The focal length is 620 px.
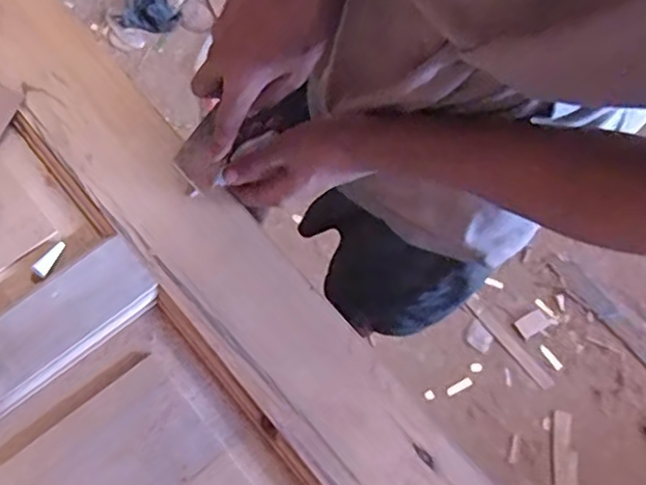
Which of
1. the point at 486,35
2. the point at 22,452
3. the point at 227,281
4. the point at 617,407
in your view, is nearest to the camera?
the point at 486,35

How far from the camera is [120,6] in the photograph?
162.3 cm

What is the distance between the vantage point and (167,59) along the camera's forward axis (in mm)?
1619

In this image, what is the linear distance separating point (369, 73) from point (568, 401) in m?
1.174

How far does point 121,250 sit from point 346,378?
21.0cm

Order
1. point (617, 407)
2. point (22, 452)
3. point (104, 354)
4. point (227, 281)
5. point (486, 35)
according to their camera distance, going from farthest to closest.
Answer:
point (617, 407), point (227, 281), point (104, 354), point (22, 452), point (486, 35)

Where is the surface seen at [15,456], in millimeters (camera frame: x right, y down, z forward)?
(-233, 163, 427)

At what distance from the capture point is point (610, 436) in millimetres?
1466

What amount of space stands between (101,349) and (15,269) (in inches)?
4.00

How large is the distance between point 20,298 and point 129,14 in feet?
4.399

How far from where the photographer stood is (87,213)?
1.681 ft

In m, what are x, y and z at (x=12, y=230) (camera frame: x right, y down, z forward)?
(-0.266, -0.012, 0.493)

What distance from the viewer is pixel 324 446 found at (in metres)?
0.480

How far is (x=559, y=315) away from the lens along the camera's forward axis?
5.054 feet

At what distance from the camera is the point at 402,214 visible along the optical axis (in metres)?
0.564

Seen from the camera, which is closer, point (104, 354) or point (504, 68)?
point (504, 68)

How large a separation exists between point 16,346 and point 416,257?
36.4 centimetres

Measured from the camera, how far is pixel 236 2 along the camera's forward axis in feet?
1.415

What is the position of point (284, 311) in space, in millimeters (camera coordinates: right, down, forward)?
(-35, 57, 520)

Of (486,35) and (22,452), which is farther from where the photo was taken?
(22,452)

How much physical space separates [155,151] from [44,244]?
0.130 meters

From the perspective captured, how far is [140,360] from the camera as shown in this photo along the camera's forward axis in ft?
1.569

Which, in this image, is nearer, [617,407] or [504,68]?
[504,68]
